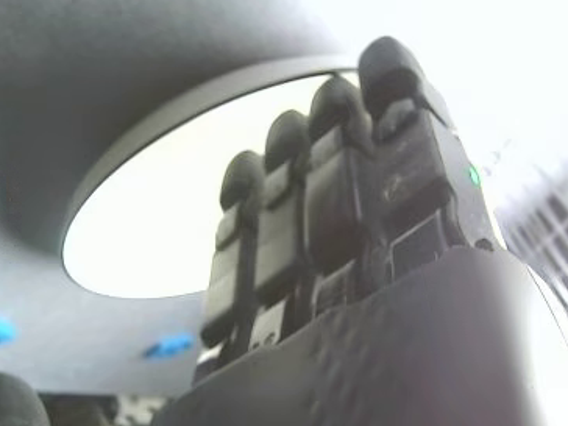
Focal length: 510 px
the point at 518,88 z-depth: 32.0 cm
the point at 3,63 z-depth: 15.5 cm
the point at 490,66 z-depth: 28.3 cm
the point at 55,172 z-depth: 20.8 cm
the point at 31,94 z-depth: 16.9 cm
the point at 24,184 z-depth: 20.6 cm
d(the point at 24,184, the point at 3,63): 6.5 cm
